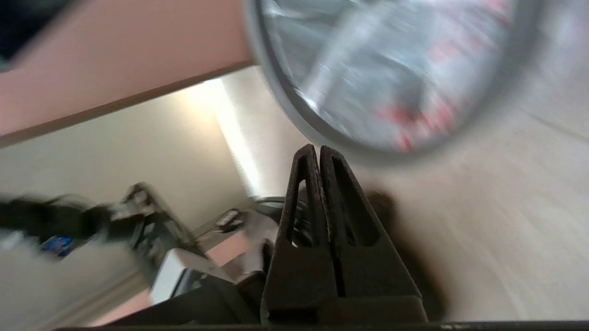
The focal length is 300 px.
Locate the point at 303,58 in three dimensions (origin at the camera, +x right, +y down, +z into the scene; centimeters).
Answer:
(0.8, -11.3, 31.8)

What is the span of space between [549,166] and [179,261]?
1.935 ft

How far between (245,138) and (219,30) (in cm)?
55.2

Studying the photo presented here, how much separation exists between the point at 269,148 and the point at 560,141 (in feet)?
2.743

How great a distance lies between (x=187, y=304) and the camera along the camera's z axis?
0.479 meters

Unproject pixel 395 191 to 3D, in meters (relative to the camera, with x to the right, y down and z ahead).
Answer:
(0.215, 0.058, 0.646)

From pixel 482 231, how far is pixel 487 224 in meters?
0.021

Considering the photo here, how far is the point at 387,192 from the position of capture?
66.8cm

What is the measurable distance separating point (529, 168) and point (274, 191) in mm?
909

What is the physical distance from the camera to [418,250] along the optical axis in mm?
662

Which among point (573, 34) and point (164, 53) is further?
point (164, 53)

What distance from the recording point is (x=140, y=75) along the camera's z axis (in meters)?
0.670

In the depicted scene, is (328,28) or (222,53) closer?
(328,28)

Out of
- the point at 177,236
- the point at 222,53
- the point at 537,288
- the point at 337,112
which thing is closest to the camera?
the point at 337,112

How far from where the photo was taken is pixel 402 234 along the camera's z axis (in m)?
0.684

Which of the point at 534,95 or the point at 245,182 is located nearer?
the point at 534,95

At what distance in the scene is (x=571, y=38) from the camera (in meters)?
0.324

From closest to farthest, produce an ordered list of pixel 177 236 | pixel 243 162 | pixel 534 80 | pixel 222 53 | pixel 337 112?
1. pixel 337 112
2. pixel 534 80
3. pixel 177 236
4. pixel 222 53
5. pixel 243 162

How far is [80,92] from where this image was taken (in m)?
0.612

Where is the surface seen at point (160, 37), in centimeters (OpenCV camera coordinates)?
(-29.7, -27.9, 65.1)

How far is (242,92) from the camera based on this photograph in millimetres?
1072

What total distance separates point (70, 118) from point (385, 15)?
2.135 ft

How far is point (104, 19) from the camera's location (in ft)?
1.862
